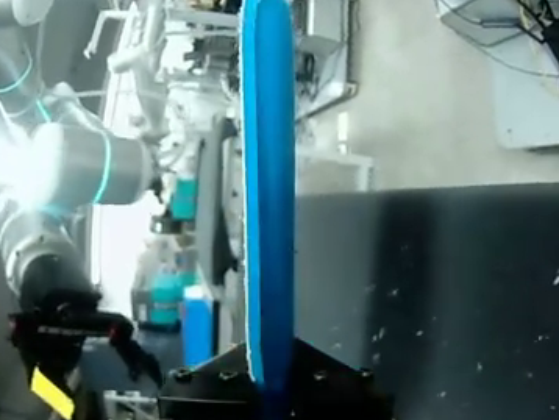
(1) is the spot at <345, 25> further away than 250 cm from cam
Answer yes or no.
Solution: No.
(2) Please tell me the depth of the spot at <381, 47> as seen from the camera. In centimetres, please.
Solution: 148.5 cm.
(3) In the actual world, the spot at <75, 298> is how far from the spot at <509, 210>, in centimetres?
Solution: 34.5 cm.
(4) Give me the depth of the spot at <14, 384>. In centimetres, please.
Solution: 267.1 cm.
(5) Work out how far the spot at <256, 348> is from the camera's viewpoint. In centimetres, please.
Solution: 8.1 cm.
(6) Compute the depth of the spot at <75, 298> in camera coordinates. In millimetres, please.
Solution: 263 mm.
